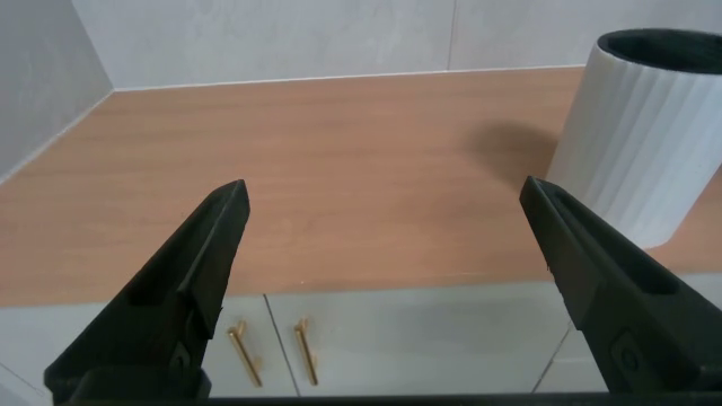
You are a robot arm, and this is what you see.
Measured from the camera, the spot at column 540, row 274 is 40cm away.
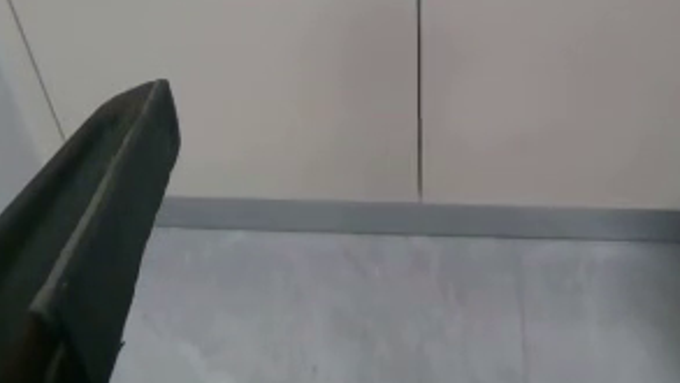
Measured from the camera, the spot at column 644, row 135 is 79cm away.
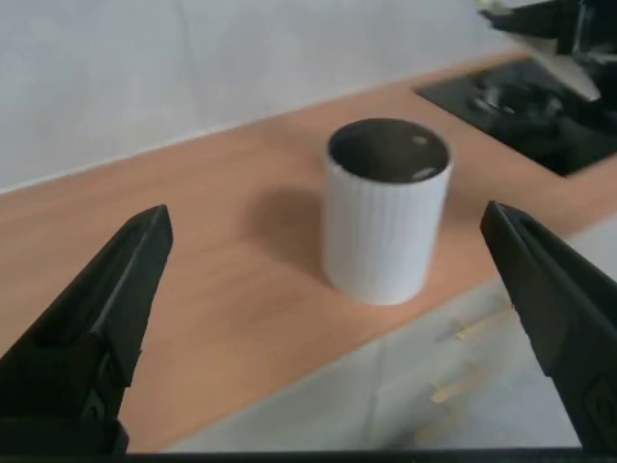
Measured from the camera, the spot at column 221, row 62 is 81cm away.
